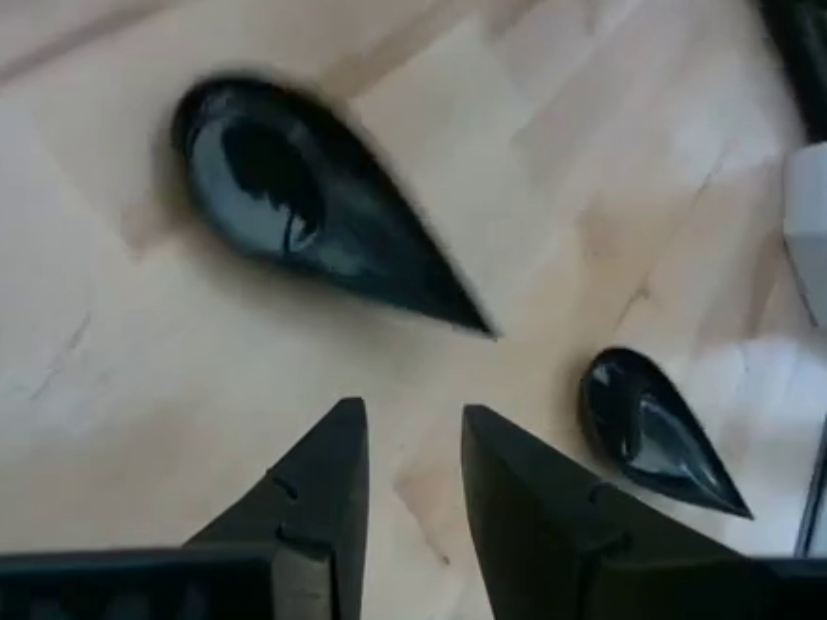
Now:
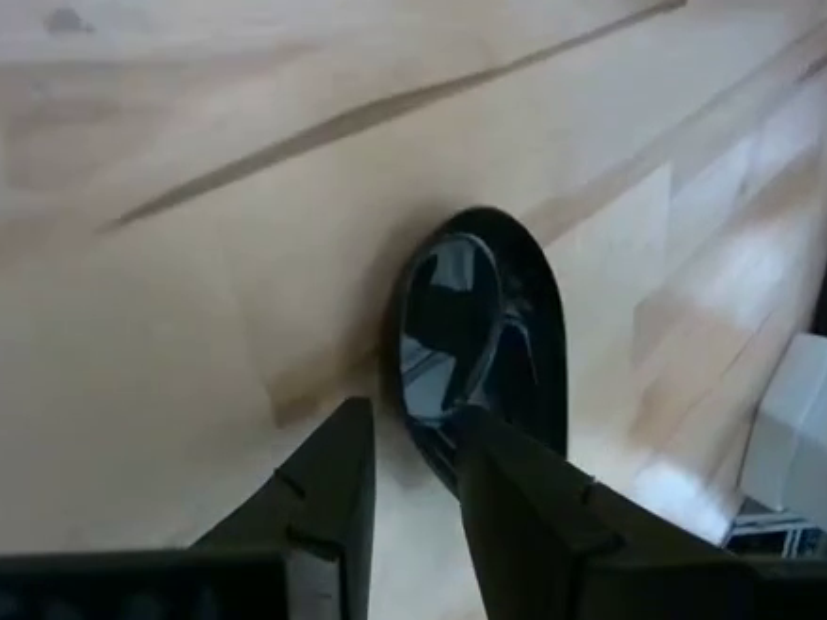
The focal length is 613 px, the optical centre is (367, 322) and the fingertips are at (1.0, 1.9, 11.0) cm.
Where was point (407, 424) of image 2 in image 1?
[248, 255]
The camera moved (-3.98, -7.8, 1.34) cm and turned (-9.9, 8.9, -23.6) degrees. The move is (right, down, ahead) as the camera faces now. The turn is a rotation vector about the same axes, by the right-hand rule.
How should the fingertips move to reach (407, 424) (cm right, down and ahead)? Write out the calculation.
Same point in image 1: (248, 255)
Lens distortion: small
With the camera's turn undone = (248, 255) rotated by (9.9, -8.9, 23.6) degrees = (204, 76)
Parallax in y = 76 - 424 = -348 px
Pixels from centre = 76 - 322 = -246 px
Depth = (focal length · move down - pixels from centre · move ahead) / parallax = (613 · (-7.8) - (-246) · 1.34) / (-348) = (-4781.4 - (-329.64)) / (-348) = -4451.76 / (-348) = 12.8 cm
Right of the camera = (x - centre x) · depth / focal length = (407 - 367) · 12.8 / 613 = 0.8 cm
Down from the camera = (y - centre y) · depth / focal length = (424 - 322) · 12.8 / 613 = 2.1 cm
Offset = (right, down, depth) - fingertips = (0.8, 2.1, 12.8) - (1.0, 1.9, 11.0) = (-0.2, 0.2, 1.8) cm
Between the fingers? no
